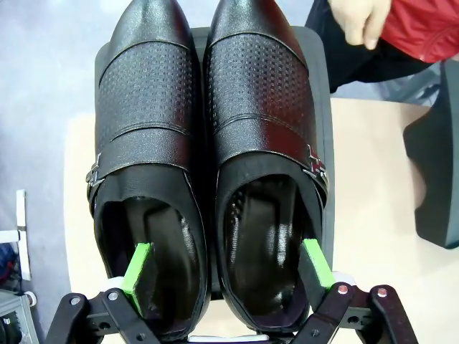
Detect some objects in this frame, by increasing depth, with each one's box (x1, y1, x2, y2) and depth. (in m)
- dark gray plastic part: [191, 27, 335, 293], 0.213 m
- dark gray plastic part: [404, 60, 459, 249], 0.270 m

